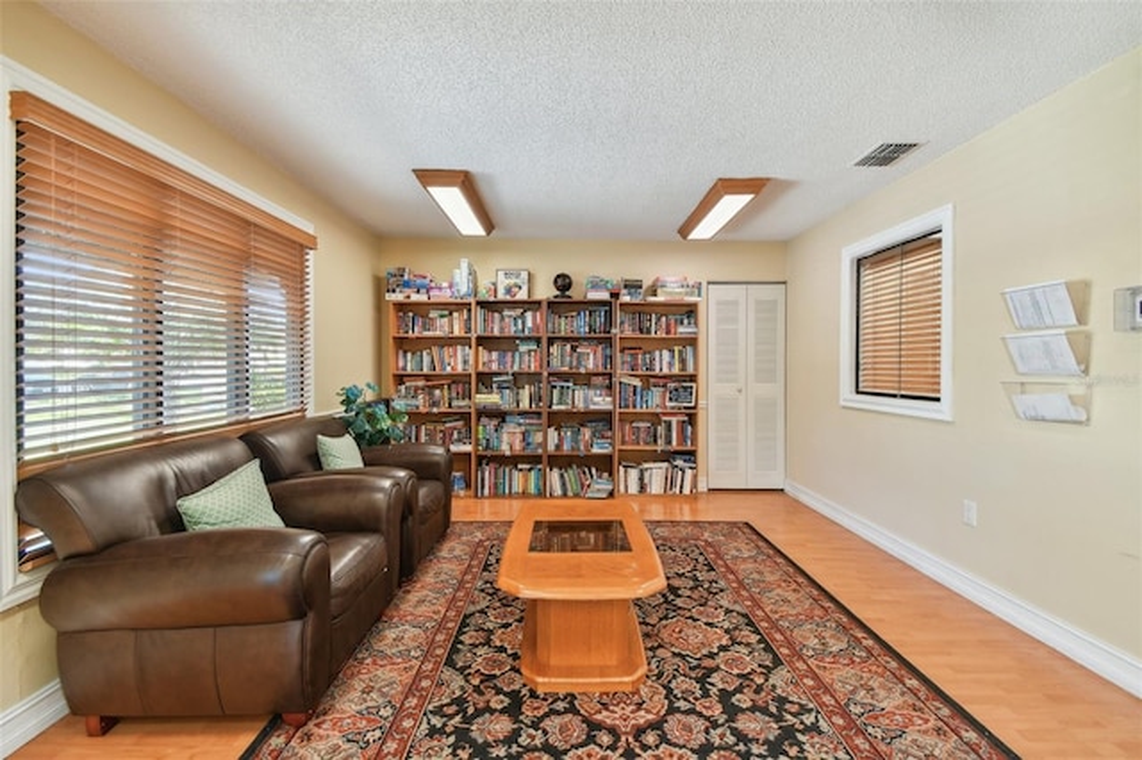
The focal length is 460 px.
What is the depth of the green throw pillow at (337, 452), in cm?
274.4
